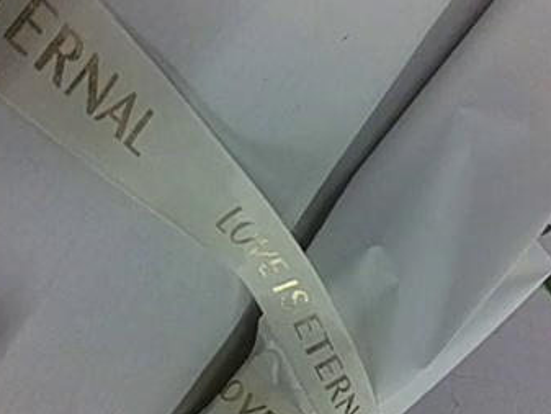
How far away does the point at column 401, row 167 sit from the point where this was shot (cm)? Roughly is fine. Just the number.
22
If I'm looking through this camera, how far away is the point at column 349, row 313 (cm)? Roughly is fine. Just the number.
21
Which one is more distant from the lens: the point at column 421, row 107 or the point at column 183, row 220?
point at column 421, row 107
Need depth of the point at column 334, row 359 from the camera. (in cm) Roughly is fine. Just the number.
19
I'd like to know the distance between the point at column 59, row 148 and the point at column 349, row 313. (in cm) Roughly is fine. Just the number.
14
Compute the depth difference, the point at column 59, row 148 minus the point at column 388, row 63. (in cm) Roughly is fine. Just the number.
-11
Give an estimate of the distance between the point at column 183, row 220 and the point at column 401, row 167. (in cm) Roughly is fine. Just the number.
11
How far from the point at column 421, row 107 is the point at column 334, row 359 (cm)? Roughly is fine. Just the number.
11
